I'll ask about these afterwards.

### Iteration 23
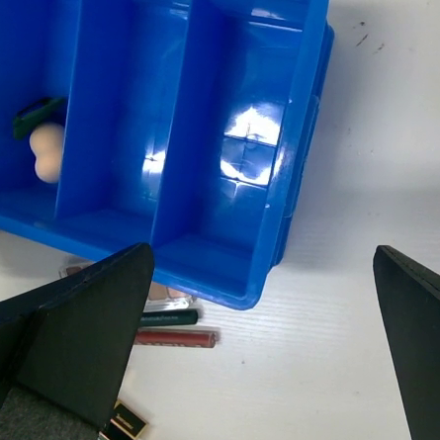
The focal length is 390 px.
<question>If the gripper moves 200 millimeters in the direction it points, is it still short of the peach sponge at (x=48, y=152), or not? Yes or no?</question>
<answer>No</answer>

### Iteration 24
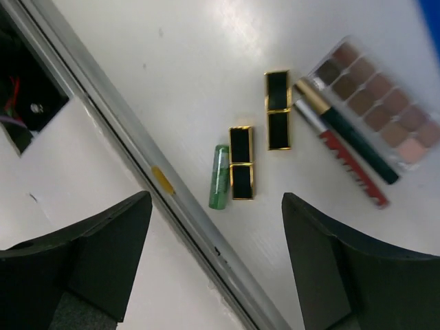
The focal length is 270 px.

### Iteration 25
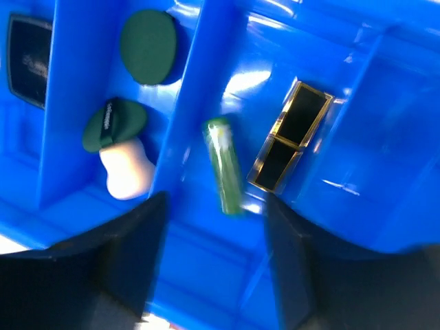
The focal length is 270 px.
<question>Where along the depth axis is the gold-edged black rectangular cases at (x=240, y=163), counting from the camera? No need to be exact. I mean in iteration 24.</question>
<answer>~273 millimeters</answer>
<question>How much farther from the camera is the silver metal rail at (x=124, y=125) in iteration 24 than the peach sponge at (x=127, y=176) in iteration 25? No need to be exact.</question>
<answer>124 millimeters</answer>
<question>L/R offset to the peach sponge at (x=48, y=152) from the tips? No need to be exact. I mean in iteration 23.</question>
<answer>Left by 181 millimeters</answer>
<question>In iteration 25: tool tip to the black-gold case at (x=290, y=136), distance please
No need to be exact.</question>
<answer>~65 millimeters</answer>
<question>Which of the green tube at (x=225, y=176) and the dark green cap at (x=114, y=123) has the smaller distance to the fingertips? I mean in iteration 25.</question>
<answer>The green tube</answer>
